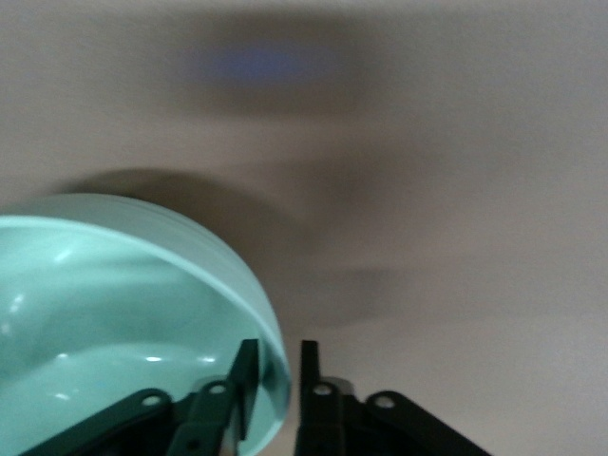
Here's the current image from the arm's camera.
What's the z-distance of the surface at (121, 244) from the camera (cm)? 15.1 centimetres
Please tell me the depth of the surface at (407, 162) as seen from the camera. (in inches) 5.9 inches
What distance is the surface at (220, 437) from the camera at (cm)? 8.9 centimetres
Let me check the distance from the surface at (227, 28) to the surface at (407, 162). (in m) 0.083 metres
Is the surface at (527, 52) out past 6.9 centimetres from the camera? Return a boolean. True
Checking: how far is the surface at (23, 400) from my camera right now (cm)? 15.2 centimetres
